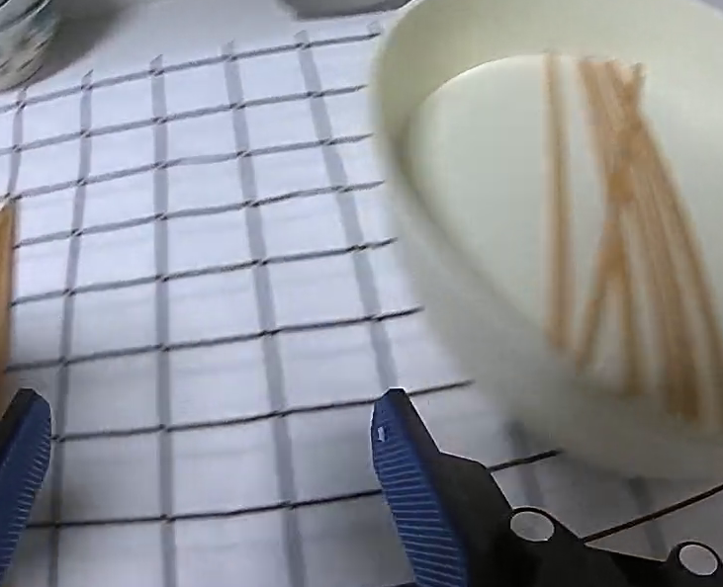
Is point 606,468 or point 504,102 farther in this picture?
point 504,102

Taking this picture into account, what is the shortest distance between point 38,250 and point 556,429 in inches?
10.27

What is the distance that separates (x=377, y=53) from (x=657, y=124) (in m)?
0.181

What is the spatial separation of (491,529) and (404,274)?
205 mm

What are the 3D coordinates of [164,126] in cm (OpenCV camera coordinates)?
(-11.3, -9.9, 33.5)

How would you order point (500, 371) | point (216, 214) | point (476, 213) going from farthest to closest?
point (216, 214) → point (476, 213) → point (500, 371)

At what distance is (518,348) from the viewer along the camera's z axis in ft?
0.591

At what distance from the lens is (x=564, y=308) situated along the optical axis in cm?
24.8

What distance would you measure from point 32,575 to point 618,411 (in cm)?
21.5

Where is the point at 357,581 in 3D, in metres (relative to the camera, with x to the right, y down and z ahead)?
(0.003, 0.104, 0.204)

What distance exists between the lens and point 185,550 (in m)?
0.206

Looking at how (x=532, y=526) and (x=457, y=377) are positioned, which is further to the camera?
(x=457, y=377)

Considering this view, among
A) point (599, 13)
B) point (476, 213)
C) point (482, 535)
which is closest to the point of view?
point (482, 535)

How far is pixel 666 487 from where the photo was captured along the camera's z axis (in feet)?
0.732

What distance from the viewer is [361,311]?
0.271 meters

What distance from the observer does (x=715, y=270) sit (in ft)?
0.857

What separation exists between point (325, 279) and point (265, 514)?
11.1 centimetres

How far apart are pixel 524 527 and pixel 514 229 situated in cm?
20.3

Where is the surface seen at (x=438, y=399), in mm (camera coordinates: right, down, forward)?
(33, 43, 249)

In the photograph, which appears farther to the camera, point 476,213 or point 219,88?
point 219,88

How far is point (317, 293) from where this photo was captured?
27.5 cm

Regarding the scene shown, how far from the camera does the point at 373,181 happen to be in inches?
12.44

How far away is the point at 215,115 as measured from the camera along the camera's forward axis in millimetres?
340
